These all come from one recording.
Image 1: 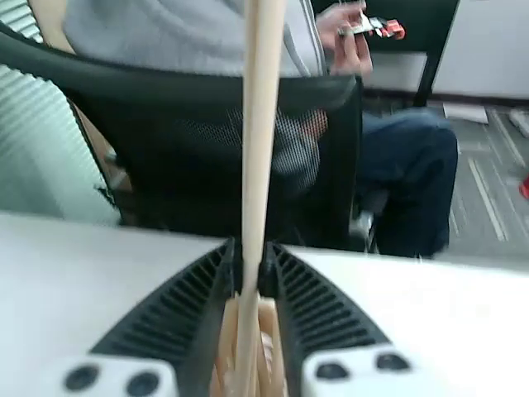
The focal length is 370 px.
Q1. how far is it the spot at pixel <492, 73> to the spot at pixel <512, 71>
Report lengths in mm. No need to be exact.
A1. 97 mm

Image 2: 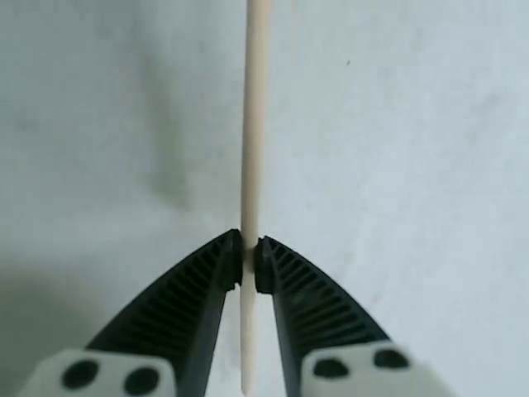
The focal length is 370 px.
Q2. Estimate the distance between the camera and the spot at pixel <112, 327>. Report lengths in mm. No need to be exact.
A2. 90 mm

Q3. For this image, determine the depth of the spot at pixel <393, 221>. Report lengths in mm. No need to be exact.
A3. 162 mm

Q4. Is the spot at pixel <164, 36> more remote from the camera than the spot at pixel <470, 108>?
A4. nope

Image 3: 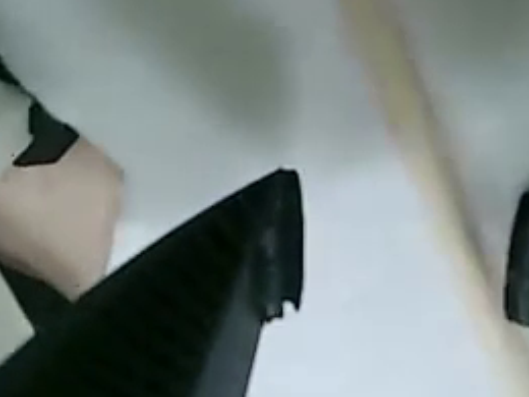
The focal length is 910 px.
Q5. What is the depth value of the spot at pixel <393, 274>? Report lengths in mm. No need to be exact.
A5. 153 mm

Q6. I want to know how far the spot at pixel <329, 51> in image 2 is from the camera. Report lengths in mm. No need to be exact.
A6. 139 mm

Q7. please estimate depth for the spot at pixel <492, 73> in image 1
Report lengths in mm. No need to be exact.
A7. 1917 mm

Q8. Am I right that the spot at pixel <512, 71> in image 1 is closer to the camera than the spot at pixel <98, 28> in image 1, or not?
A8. nope

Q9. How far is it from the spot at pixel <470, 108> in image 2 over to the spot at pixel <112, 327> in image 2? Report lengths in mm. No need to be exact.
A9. 154 mm

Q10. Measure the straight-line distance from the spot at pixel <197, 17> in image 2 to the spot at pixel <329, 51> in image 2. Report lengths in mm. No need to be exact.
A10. 49 mm

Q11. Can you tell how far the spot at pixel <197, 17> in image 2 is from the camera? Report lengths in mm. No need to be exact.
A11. 128 mm

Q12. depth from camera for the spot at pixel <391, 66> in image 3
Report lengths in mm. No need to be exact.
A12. 125 mm

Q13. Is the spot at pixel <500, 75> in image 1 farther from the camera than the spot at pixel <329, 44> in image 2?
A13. yep

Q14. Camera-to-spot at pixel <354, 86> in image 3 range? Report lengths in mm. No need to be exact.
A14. 132 mm

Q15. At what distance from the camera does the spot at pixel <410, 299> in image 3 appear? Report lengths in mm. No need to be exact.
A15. 156 mm

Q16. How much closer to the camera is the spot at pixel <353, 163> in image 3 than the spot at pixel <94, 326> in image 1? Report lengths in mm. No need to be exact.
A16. 182 mm

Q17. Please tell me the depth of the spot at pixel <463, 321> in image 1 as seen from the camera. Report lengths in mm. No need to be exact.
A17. 330 mm

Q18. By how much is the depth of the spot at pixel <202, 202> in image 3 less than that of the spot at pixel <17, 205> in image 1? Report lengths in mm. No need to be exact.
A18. 697 mm

